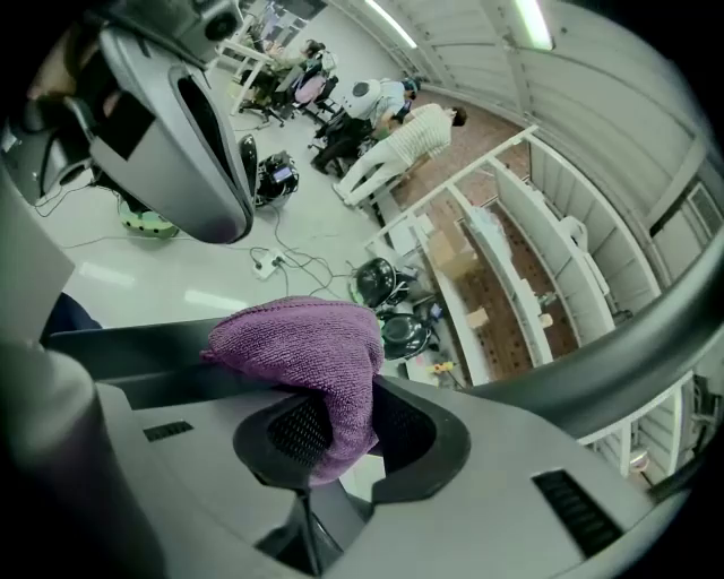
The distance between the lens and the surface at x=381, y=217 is 261.6 cm.
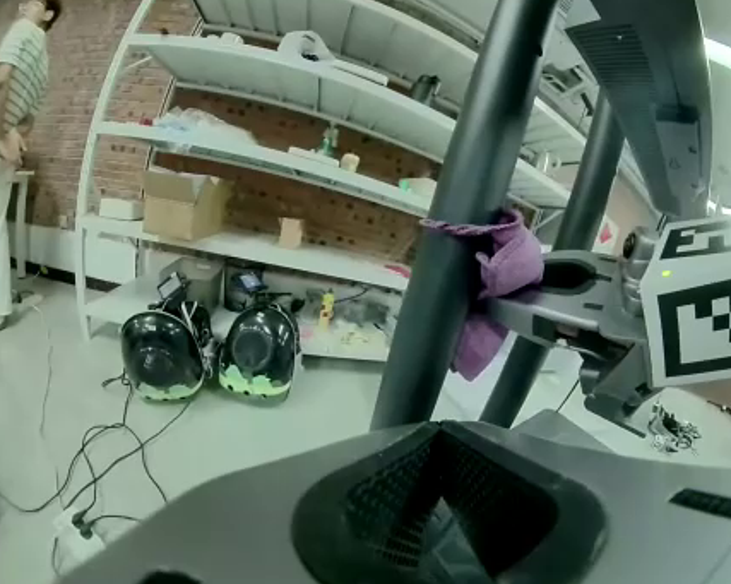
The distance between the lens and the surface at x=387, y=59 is 132.1 cm.
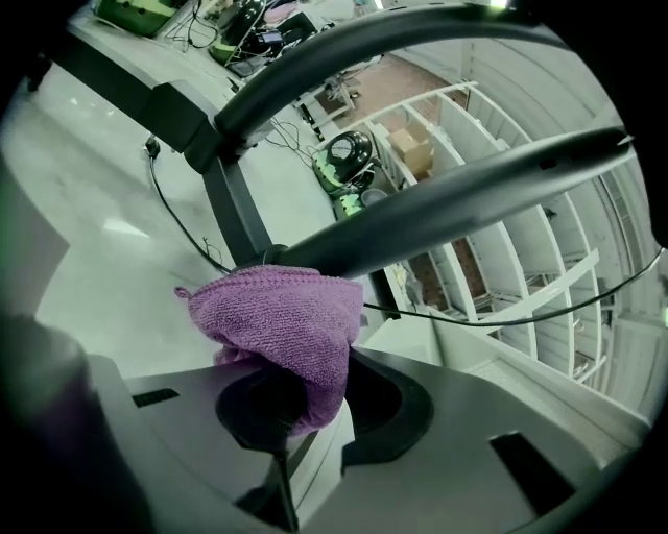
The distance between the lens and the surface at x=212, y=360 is 16.2 cm.
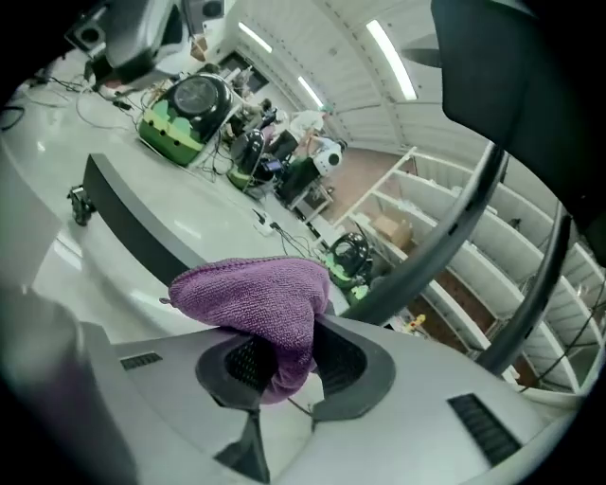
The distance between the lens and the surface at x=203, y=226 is 37.1 cm.
